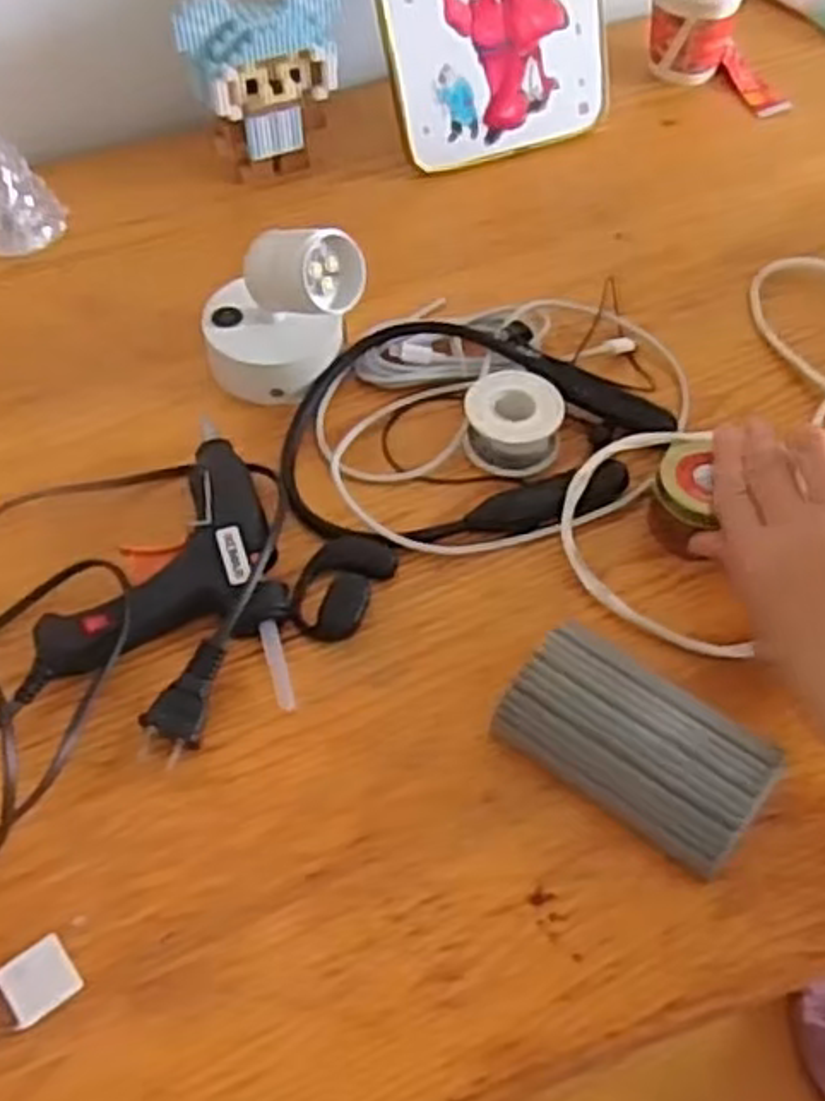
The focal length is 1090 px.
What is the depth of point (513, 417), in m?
0.55
